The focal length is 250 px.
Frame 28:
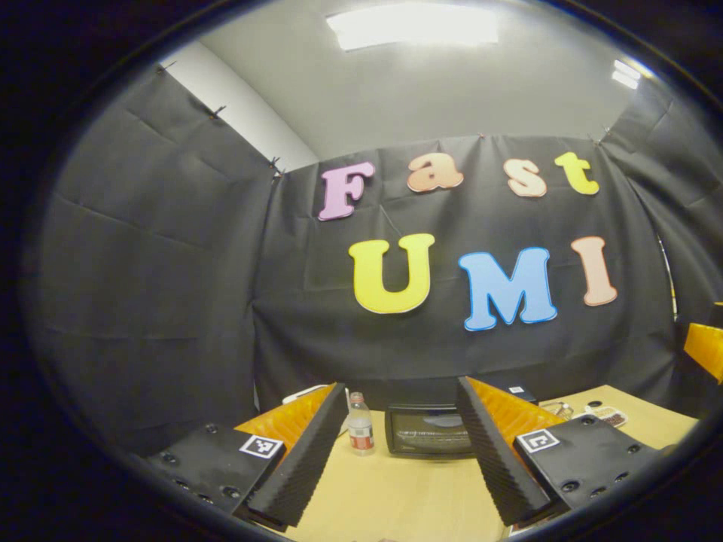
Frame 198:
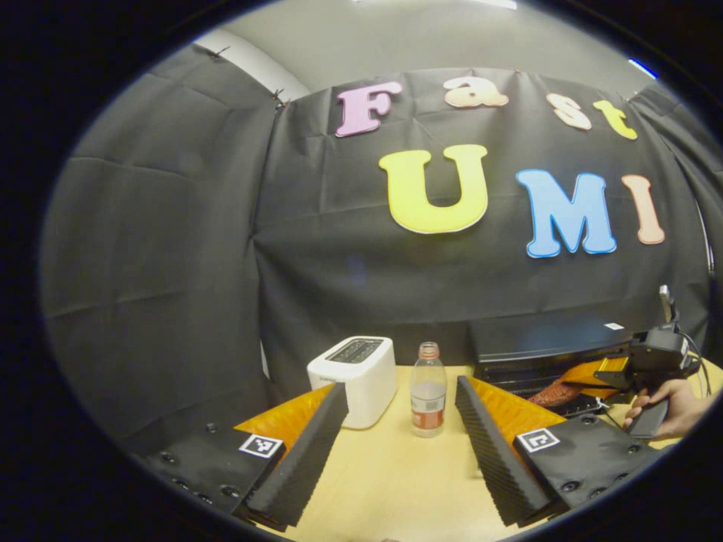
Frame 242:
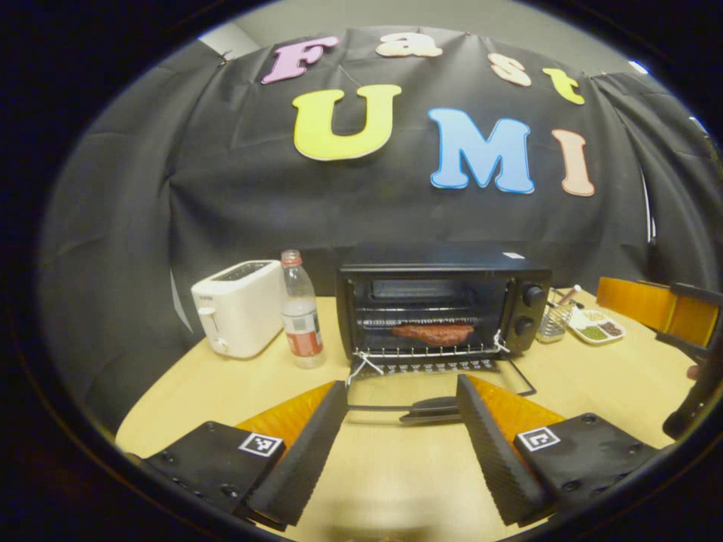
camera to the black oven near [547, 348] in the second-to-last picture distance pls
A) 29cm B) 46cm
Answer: A
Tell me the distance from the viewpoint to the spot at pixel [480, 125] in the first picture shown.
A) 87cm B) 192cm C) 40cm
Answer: B
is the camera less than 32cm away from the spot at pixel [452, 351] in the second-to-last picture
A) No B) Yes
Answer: A
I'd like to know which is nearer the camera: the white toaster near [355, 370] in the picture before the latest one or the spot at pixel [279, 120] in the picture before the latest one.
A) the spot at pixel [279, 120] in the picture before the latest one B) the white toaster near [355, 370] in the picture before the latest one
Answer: B
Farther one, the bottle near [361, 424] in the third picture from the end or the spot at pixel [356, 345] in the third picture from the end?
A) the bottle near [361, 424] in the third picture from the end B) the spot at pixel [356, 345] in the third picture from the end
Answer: B
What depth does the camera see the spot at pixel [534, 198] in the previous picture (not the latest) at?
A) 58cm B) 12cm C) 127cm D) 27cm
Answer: A
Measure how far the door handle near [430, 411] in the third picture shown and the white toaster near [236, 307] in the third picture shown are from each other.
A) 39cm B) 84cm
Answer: A
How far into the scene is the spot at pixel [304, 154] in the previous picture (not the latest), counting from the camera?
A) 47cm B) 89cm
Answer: B
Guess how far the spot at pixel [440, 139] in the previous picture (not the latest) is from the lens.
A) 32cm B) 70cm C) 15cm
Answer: B
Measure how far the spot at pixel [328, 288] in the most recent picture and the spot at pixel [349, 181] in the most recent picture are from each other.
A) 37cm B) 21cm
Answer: A
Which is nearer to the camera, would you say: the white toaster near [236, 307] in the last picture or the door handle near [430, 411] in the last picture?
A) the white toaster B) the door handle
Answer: B
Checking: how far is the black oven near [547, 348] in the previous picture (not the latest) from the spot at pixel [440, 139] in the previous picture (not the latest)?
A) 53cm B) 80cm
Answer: B
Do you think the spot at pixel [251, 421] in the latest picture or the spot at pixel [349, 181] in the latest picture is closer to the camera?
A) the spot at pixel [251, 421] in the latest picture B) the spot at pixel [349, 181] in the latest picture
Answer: A
